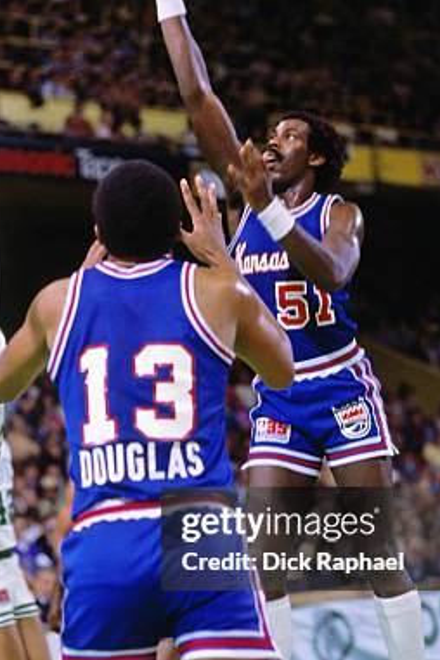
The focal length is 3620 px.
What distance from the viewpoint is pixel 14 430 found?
3244 cm

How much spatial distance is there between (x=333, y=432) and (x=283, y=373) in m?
5.57

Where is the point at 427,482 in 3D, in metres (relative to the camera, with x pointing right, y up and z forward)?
(2.27, -1.67, 39.72)

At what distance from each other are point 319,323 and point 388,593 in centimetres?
118

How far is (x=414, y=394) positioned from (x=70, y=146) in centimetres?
1137

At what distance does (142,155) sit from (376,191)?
6.89 m

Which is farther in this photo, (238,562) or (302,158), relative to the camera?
(302,158)

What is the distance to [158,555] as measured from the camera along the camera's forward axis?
9161mm

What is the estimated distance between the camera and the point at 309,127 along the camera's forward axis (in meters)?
15.7

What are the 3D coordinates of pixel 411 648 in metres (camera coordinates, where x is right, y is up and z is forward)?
(0.79, -1.32, 15.02)

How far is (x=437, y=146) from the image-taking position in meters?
45.7

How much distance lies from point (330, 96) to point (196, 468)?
35856 mm

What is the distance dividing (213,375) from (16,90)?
26634mm

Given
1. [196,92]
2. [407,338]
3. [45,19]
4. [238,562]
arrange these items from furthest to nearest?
1. [407,338]
2. [45,19]
3. [196,92]
4. [238,562]

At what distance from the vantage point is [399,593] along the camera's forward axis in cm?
1521

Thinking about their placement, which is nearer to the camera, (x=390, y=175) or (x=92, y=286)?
(x=92, y=286)

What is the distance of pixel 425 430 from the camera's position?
41977 millimetres

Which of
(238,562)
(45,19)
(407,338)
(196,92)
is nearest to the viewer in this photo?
(238,562)

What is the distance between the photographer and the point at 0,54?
37.3 m

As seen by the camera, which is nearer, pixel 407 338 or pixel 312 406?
pixel 312 406

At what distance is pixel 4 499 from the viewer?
14899 millimetres

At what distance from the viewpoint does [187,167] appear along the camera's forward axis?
125 ft

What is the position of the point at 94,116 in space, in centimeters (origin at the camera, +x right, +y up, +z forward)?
(-128, 217, 3690)
